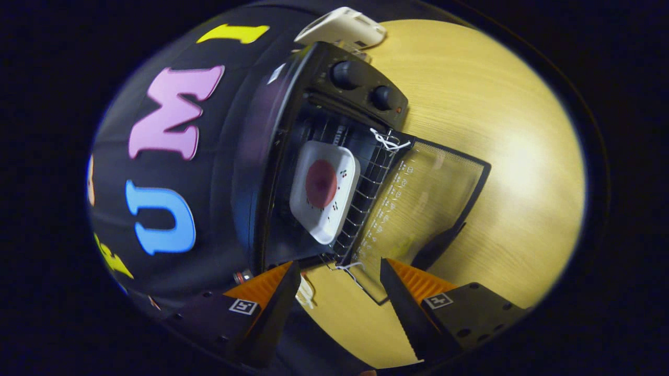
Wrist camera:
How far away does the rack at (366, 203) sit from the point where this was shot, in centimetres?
~22.1 centimetres
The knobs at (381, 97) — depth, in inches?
~6.2 inches
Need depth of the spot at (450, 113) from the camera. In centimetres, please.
~18.3 centimetres
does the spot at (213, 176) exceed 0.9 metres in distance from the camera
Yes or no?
No
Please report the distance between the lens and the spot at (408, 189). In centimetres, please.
~21.7 centimetres
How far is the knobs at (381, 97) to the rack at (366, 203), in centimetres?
~15.4 centimetres
